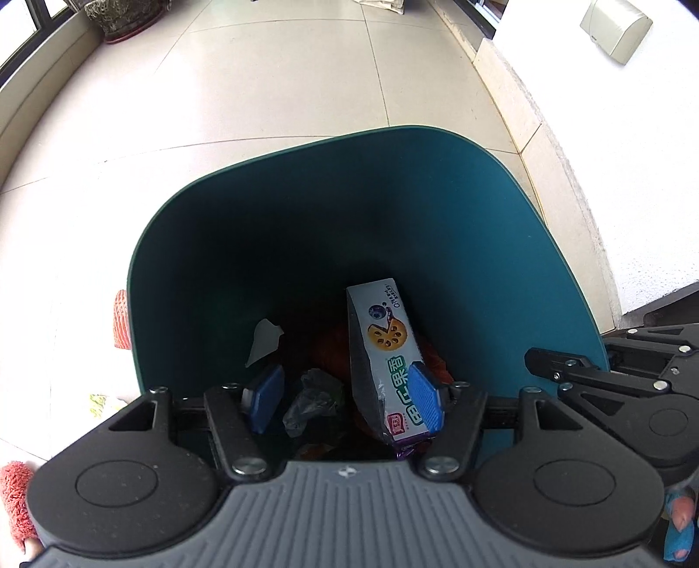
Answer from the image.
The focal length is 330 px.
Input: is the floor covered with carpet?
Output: No, the floor is pale tile.
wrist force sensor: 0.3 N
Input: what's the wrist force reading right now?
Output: 0.3 N
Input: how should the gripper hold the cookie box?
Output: Grip it gently by its sides so the carton doesn't get crushed.
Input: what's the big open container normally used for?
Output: Holding trash
Input: So how far is the teal bin at <502, 227> from the long cookie box at <387, 349>?
Output: About 0.178 meters apart.
